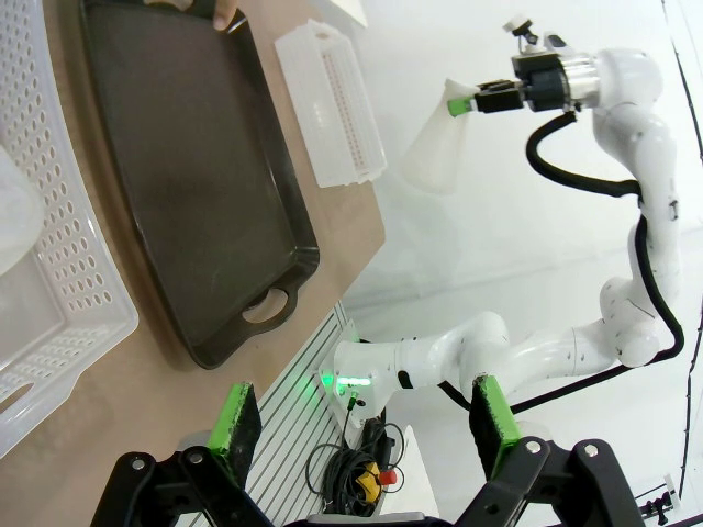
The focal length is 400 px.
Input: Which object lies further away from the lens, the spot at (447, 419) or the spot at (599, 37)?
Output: The spot at (447, 419).
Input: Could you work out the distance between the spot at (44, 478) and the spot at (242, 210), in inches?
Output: 13.8in.
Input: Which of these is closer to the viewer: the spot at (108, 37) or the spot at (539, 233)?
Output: The spot at (108, 37).
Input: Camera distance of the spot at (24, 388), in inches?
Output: 6.7in.
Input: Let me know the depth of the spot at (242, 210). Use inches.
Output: 17.9in.
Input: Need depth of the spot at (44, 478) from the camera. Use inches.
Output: 7.2in.
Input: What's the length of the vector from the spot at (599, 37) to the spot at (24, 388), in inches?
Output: 55.0in.
